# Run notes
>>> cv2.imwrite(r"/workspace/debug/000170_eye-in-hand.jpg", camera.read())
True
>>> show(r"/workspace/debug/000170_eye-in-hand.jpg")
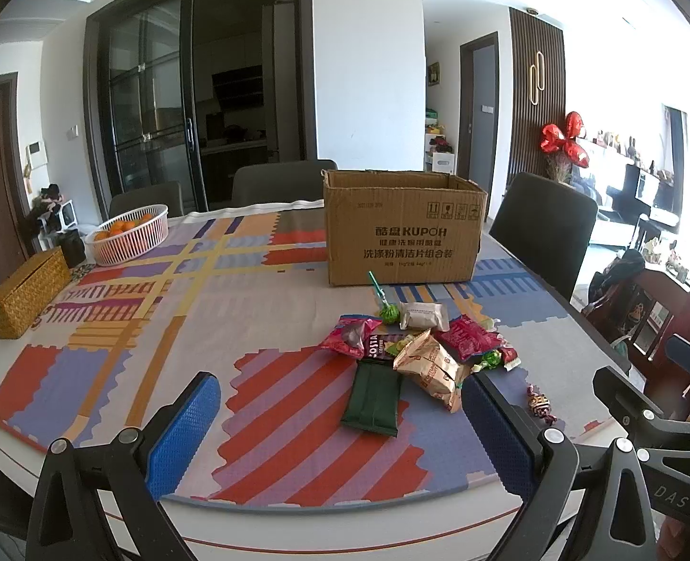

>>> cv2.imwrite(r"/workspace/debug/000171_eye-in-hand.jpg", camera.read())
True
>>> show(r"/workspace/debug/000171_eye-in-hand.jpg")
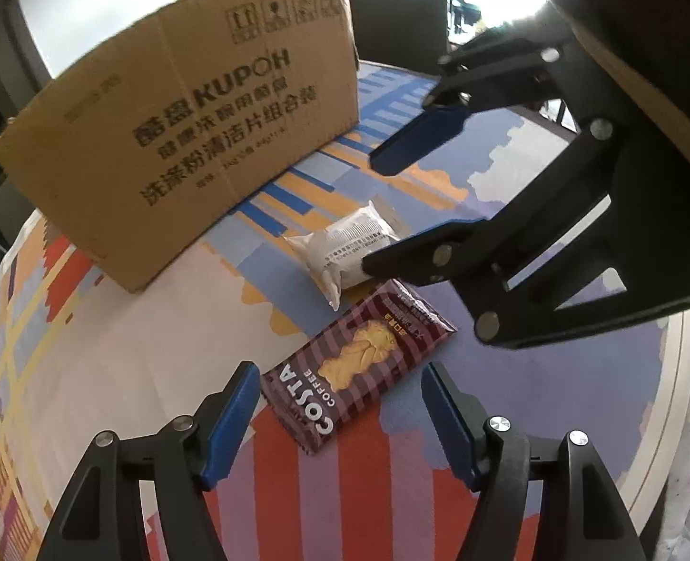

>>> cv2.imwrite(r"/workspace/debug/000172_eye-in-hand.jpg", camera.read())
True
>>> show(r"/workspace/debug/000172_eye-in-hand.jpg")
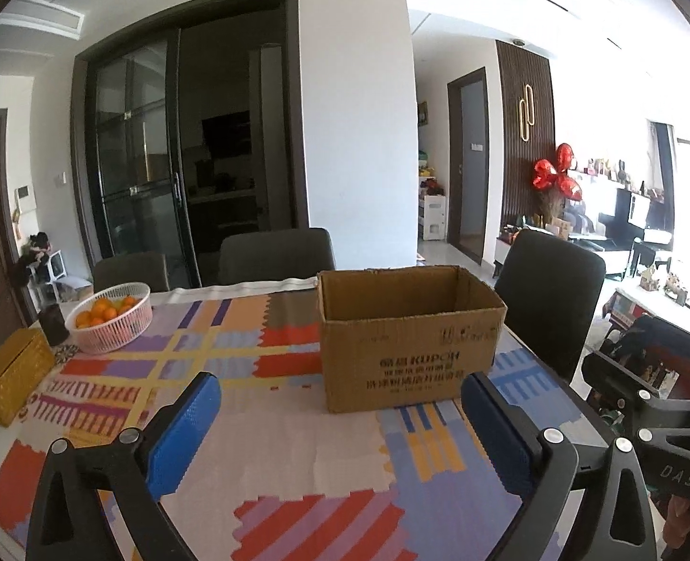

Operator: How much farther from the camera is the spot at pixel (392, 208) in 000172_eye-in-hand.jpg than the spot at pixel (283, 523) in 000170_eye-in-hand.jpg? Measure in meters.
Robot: 1.401
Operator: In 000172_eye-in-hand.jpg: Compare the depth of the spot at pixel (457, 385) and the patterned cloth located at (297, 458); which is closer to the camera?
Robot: patterned cloth located at (297, 458)
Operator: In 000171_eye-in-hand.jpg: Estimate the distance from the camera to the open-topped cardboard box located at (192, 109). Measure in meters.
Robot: 0.126
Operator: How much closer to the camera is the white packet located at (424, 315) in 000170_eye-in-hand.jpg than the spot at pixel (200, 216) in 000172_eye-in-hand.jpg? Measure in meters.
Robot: 2.615
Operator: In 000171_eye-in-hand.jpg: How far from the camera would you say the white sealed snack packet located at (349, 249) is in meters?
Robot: 0.142
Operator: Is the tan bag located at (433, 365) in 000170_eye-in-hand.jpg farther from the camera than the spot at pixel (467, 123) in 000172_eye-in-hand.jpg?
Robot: No
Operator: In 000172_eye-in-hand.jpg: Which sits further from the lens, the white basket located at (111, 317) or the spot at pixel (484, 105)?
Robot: spot at pixel (484, 105)
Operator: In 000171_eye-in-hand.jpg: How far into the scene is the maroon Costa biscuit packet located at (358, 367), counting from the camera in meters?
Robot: 0.131
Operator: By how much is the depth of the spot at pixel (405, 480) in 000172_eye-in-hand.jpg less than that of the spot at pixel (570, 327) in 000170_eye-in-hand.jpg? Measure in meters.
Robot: 0.073
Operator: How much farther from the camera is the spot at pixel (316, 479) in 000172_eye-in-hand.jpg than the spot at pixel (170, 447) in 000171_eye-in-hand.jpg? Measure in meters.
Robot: 0.221
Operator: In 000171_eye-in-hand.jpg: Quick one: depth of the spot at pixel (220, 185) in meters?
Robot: 0.177
